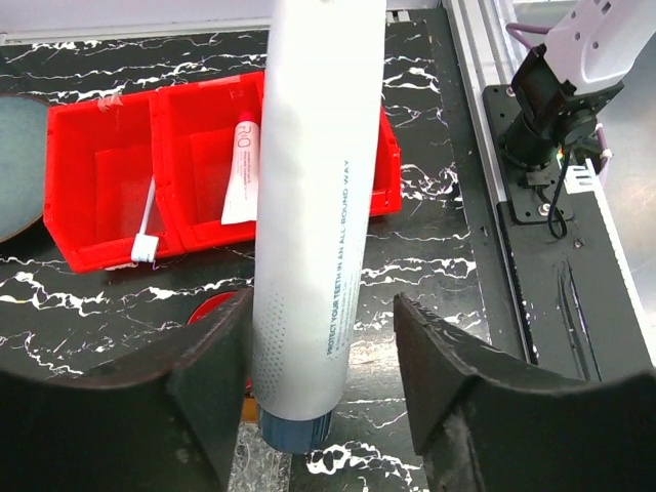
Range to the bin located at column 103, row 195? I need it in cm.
roughly 48.6 cm

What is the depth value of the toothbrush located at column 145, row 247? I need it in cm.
roughly 40.6 cm

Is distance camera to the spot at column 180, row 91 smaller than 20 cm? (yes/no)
no

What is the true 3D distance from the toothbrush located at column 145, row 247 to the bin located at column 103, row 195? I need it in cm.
roughly 13.6 cm

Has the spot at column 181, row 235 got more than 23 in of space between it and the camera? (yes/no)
no

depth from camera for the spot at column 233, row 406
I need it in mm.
roughly 113 mm

